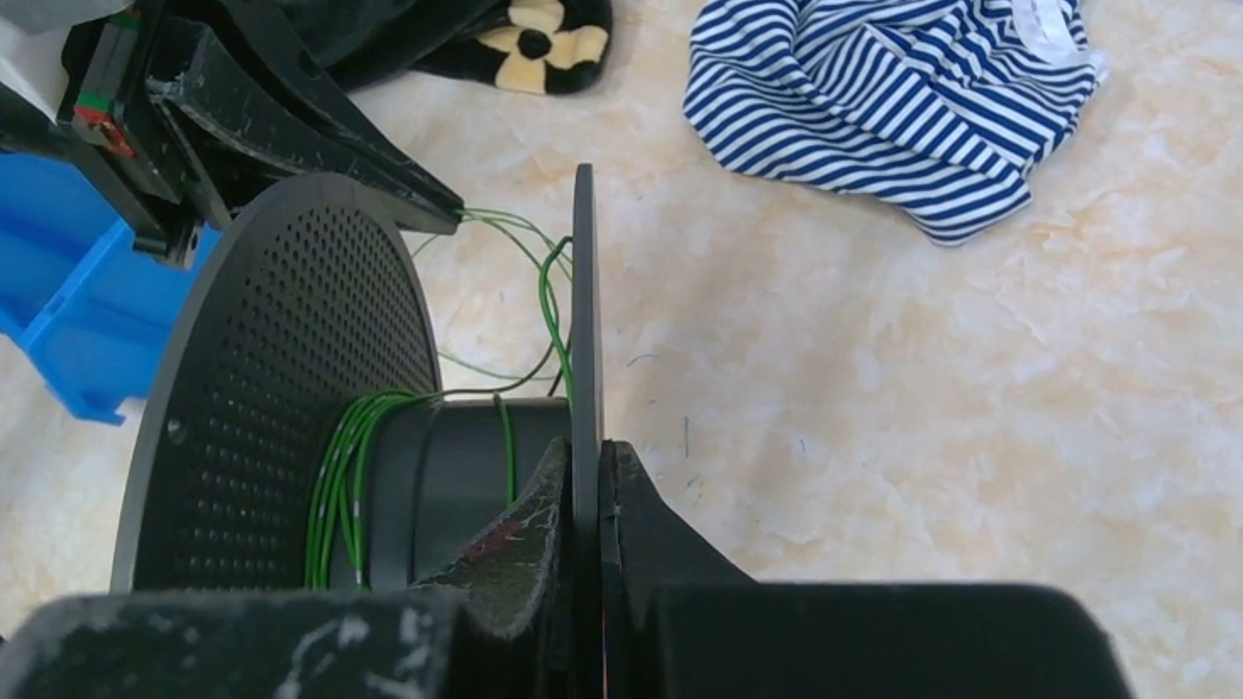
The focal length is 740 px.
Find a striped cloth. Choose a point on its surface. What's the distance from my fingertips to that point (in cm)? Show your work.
Where the fingertips would meet: at (598, 453), depth ≈ 14.9 cm
Striped cloth: at (894, 77), depth ≈ 40.4 cm
Forward = object depth - fingertip depth = 40.4 - 14.9 = 25.5 cm
Right of the fingertips ≈ 15.7 cm
Down from the fingertips ≈ -17.3 cm
Straight-line distance = sqrt(forward^2 + right^2 + down^2) = sqrt(25.5^2 + 15.7^2 + (-17.3)^2) = 34.6 cm
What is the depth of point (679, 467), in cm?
42.9
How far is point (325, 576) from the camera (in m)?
0.155
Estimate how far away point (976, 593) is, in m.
0.034
